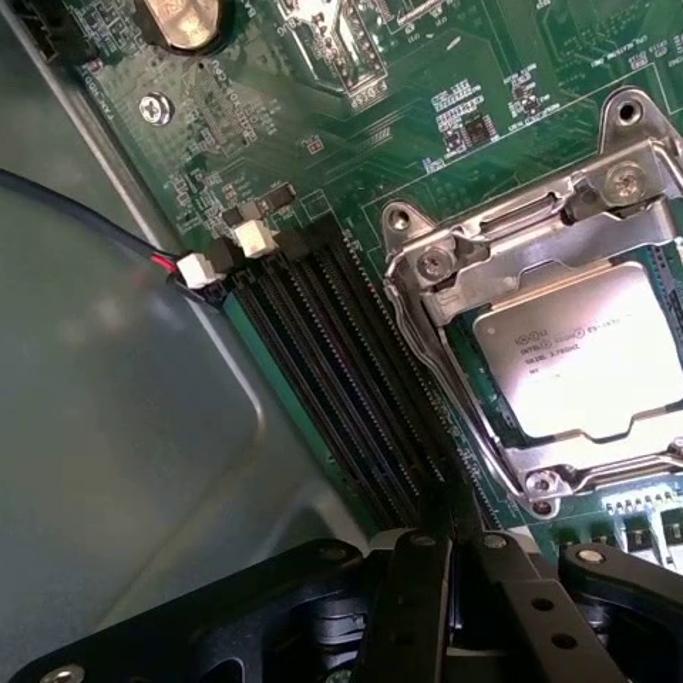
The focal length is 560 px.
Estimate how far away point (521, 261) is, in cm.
13.0
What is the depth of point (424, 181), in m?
0.136
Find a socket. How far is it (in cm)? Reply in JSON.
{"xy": [440, 263], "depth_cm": 13.8}
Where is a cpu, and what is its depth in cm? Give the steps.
Position in the image: (598, 347)
Opposite edges: (502, 393), (669, 327)
Span in the image = √((669 − 502)² + (393 − 327)²) = 180 px
Physical span ≈ 4.3 cm
Depth = focal length × physical span ÷ span in the image = 560 × 4.3 ÷ 180 = 13.4 cm
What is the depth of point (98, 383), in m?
0.128
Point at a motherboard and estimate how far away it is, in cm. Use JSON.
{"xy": [234, 128], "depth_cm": 14.3}
